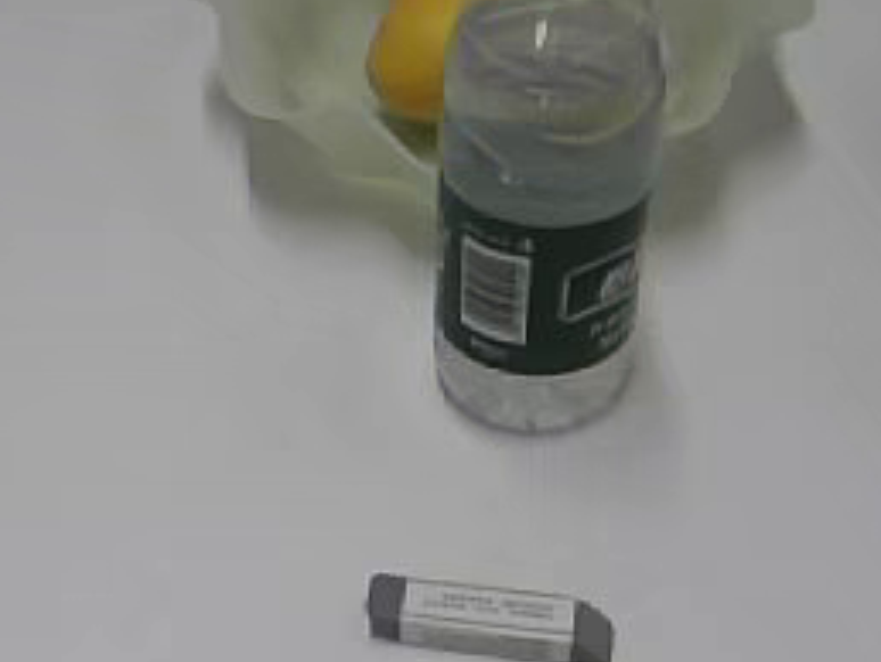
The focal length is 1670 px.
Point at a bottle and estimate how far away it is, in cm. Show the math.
Location: (551, 83)
Edges: (447, 104), (661, 121)
Span in the image = sqrt((661 - 447)^2 + (121 - 104)^2) = 215 px
True span: about 5.4 cm
Distance from the camera = focal length * true span / span in the image = 1670 * 5.4 / 215 = 41.9 cm
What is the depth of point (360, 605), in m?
0.45
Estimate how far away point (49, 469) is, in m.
0.48
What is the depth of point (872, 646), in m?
0.44
